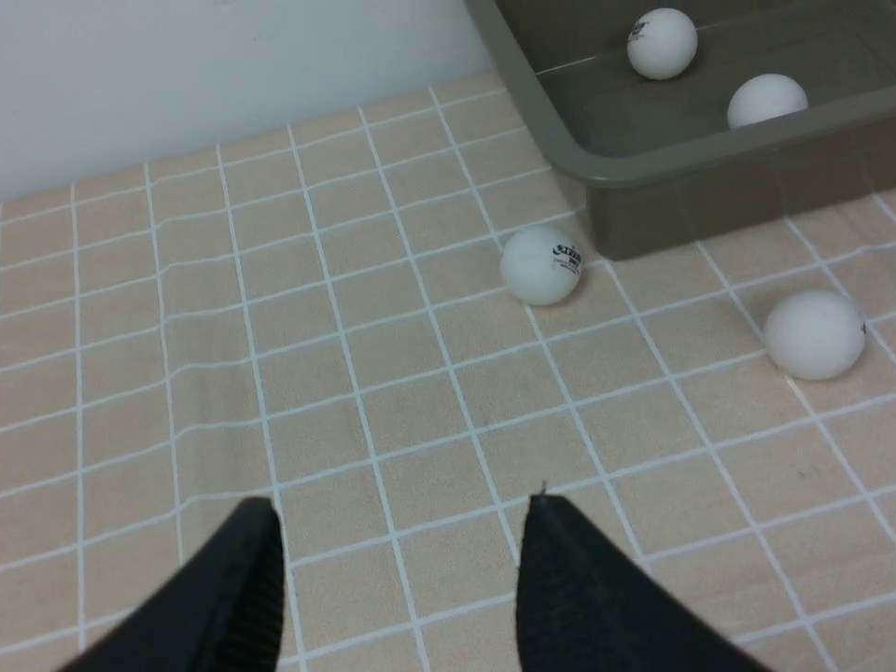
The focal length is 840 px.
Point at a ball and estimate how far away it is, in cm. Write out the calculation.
Pixel: (815, 329)
Endpoints: (815, 290), (815, 380)
Size in the image = 380 - 290 = 90 px
True size ≈ 3.9 cm
Distance = focal length · true size / size in the image = 840 · 3.9 / 90 = 36.4 cm
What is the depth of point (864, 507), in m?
0.34
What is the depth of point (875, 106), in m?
0.35
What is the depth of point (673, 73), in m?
0.51
